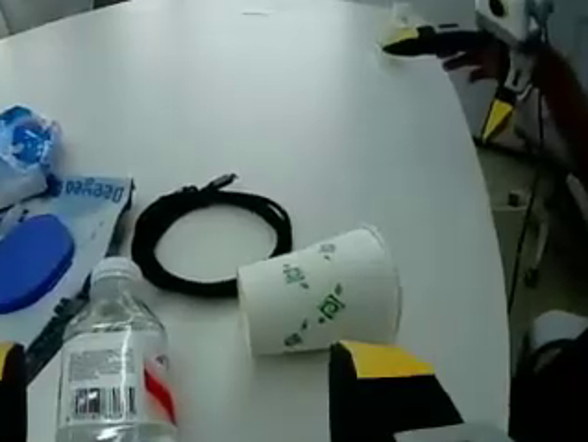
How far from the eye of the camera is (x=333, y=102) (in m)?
0.561

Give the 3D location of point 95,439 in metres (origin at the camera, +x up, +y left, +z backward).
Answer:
(-0.093, 0.072, -0.127)

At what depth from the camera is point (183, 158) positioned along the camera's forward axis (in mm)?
402

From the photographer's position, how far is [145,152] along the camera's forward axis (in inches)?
15.76

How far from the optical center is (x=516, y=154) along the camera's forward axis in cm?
216.1

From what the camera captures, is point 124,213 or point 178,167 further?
point 178,167

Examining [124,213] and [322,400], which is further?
[124,213]

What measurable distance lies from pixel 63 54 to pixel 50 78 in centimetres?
15.9

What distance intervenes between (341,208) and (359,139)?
14.6 centimetres

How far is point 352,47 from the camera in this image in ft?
2.779

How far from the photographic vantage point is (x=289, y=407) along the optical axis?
215 millimetres

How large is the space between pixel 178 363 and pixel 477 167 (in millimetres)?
417

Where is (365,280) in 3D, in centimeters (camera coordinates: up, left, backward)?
(-3.2, -4.0, -21.0)

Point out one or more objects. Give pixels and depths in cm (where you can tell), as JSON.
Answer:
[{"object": "flat blue packet", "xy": [19, 263], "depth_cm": 22.8}, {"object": "clear water bottle", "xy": [117, 428]}, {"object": "tipped paper cup", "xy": [320, 289], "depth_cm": 20.8}, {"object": "white table", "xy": [343, 122], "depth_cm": 50.9}, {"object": "coiled black cable", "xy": [209, 232]}, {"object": "blue tissue pack", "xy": [6, 150], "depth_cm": 28.2}]

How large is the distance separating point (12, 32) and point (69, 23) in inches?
15.51

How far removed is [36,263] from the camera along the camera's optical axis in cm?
23.1

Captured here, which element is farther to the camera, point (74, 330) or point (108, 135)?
point (108, 135)

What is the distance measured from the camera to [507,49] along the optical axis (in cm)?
37.2
